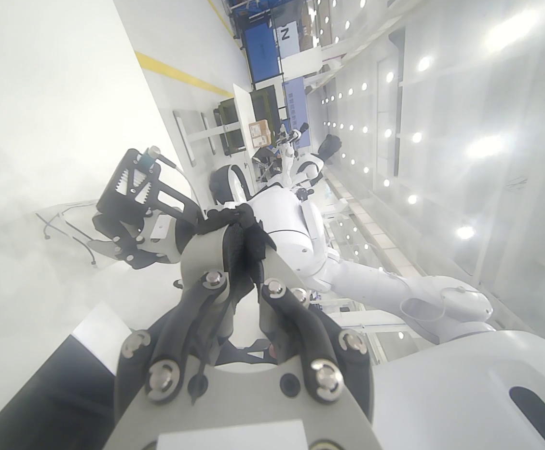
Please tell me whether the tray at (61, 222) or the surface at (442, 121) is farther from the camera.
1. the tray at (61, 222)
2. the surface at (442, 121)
2
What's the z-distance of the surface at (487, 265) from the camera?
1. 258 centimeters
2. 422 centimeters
2
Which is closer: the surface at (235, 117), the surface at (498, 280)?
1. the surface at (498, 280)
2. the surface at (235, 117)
2
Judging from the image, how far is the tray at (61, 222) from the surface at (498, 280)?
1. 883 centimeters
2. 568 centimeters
2
